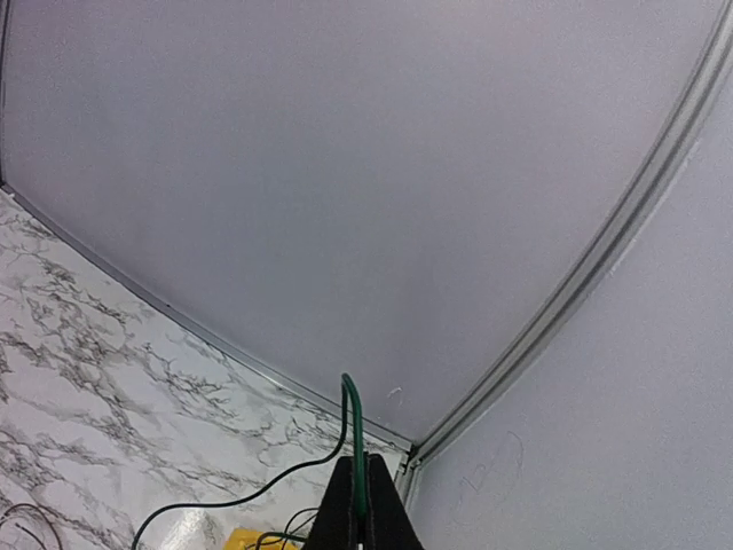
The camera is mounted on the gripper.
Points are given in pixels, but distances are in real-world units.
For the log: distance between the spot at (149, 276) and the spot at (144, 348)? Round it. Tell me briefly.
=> Somewhere around 15 centimetres.
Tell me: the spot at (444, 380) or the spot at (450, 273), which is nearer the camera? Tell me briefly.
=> Going with the spot at (450, 273).
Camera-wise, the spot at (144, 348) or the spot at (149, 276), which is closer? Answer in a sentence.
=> The spot at (144, 348) is closer.
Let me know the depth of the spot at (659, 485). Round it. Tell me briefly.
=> Somewhere near 19 centimetres.
